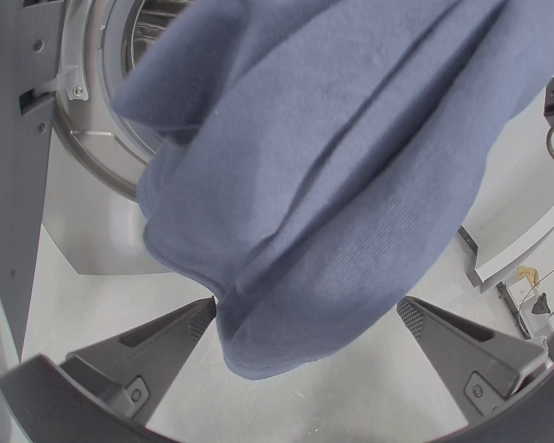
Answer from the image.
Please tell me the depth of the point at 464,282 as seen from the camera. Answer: 1.10 m
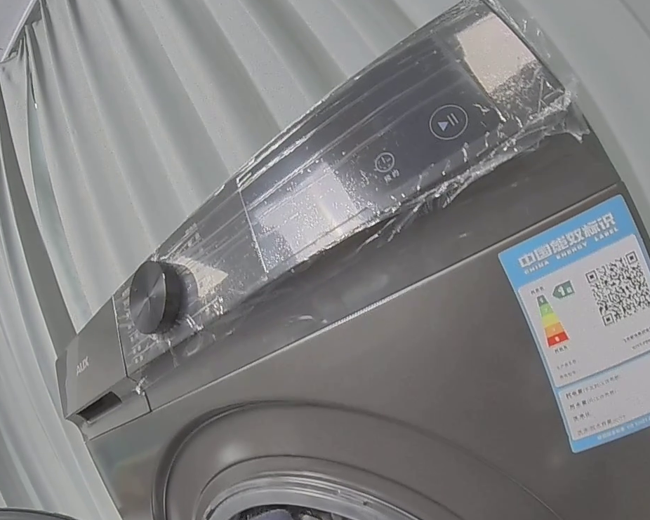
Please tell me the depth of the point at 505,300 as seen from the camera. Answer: 0.17 m
